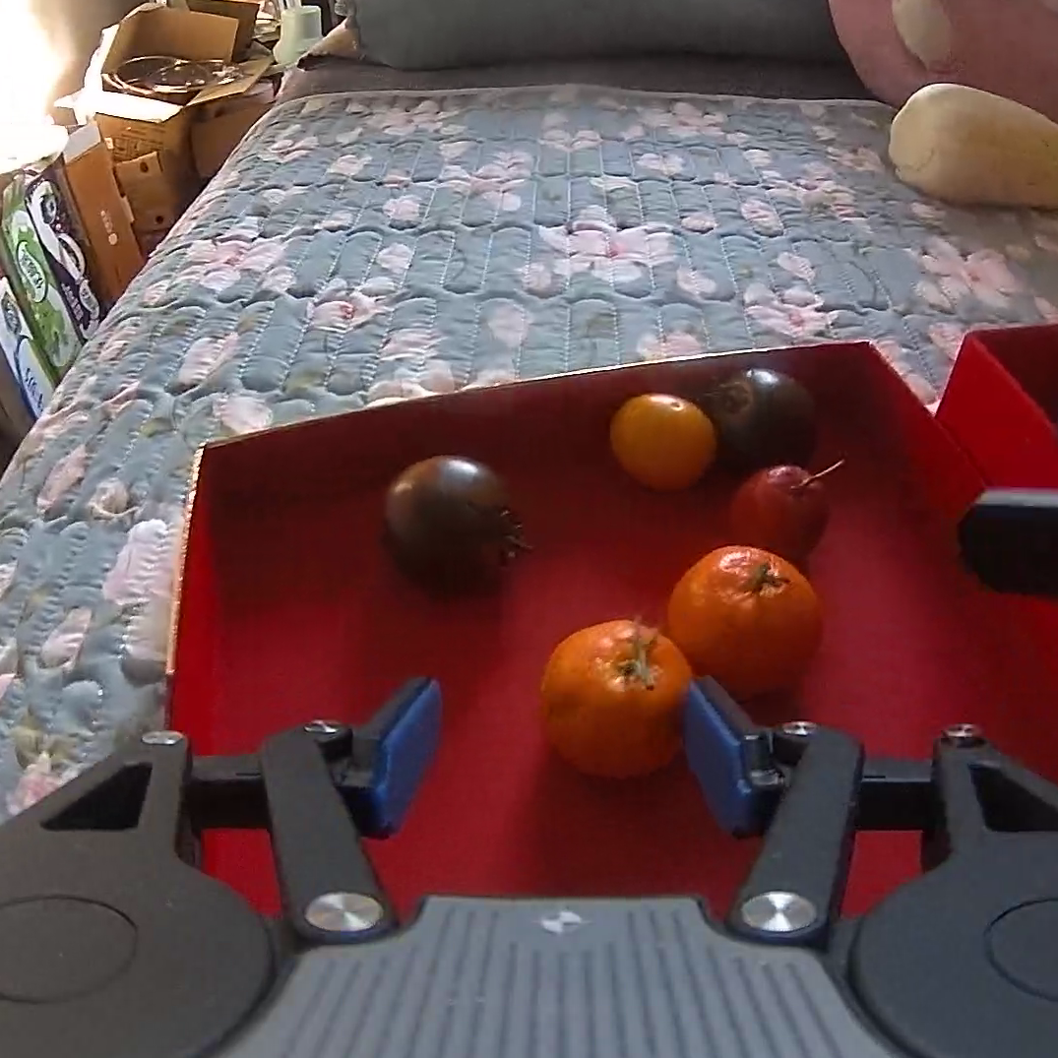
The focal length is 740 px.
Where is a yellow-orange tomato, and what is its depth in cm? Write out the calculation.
Location: (661, 440)
Edge pixels: (609, 442), (716, 442)
Apparent span = 716 - 609 = 107 px
Real span ≈ 3.4 cm
Depth = focal length × real span / apparent span = 740 × 3.4 / 107 = 23.5 cm
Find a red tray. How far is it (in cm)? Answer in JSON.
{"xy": [328, 651], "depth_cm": 19.9}
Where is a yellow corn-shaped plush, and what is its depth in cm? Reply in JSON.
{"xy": [1002, 150], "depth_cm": 36.7}
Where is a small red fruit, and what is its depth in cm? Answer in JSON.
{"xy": [778, 512], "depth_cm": 20.7}
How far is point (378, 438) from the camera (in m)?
0.229
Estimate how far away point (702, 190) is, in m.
0.395
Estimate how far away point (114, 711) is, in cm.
18.3
